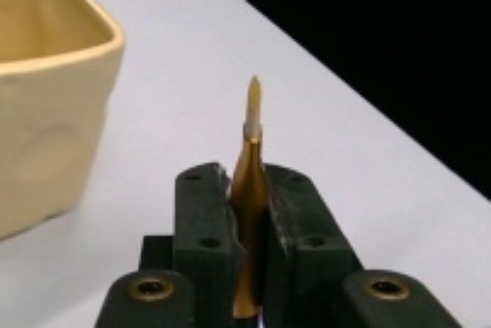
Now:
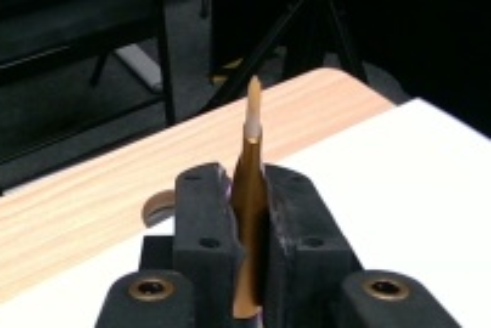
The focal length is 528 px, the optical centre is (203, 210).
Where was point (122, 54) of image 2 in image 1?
out of view
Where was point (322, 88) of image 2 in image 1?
out of view
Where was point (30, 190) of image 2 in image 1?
out of view
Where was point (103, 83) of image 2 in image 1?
out of view
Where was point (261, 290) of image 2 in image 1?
on the gripper
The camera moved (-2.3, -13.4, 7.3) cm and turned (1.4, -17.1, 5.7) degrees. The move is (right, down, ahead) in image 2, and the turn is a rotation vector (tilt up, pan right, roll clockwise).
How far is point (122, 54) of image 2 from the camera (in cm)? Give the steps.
In image 1: out of view, so can't triangulate
Depth by eye ~ 154.2 cm
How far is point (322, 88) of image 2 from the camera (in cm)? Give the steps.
In image 1: out of view, so can't triangulate
Depth by eye ~ 49.7 cm
